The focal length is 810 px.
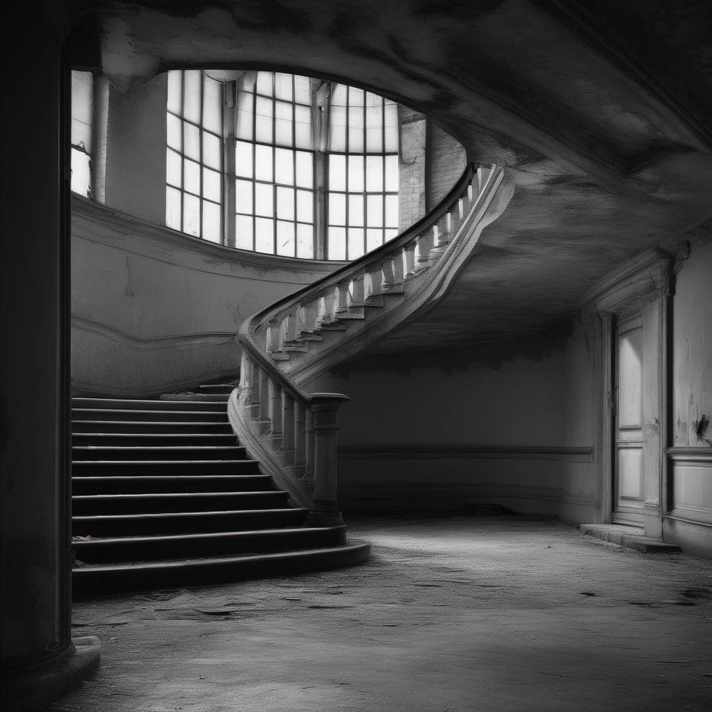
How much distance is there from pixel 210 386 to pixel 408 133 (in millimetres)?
5709

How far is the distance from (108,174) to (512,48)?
23.9 feet

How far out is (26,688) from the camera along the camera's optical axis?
2.68 metres

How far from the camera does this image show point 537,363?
10984mm

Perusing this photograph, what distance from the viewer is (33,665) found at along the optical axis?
2.75 metres

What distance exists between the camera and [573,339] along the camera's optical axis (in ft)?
33.5

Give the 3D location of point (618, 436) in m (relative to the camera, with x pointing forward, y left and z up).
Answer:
(8.73, -2.82, -0.86)

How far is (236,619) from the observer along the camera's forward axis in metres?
4.12

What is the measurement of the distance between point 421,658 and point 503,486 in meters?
8.00

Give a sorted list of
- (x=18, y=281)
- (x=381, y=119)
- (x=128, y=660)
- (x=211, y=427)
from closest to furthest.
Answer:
1. (x=18, y=281)
2. (x=128, y=660)
3. (x=211, y=427)
4. (x=381, y=119)

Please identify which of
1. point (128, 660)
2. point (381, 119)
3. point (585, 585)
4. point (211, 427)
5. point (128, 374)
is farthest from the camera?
point (381, 119)

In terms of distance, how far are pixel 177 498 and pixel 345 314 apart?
329 cm

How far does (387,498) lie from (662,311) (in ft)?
16.5

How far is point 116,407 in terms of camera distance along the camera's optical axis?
826cm

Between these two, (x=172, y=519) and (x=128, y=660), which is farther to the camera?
(x=172, y=519)

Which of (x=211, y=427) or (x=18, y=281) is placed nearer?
(x=18, y=281)

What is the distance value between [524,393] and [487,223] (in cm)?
493

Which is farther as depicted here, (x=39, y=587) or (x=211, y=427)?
(x=211, y=427)

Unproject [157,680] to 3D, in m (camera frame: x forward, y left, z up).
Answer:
(3.04, 0.74, -1.22)

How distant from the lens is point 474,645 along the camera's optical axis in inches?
142

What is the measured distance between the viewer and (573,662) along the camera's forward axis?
332 centimetres

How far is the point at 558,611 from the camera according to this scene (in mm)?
4414

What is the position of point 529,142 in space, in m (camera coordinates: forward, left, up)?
(4.99, -1.07, 1.32)
